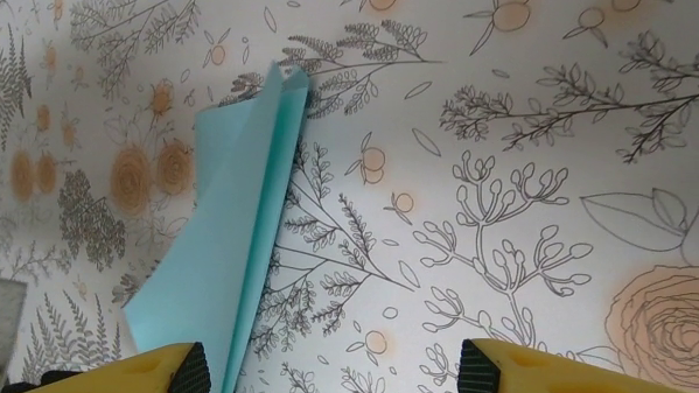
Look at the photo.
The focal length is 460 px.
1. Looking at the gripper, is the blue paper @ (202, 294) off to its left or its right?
For the blue paper, it's left.
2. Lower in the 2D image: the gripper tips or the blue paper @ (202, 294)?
In the 2D image, the gripper tips appear lower than the blue paper @ (202, 294).
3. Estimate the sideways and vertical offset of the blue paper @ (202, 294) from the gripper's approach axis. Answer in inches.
Go 2.3 inches to the left and 2.4 inches down.
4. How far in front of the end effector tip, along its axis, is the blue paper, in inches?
4.0 inches more.
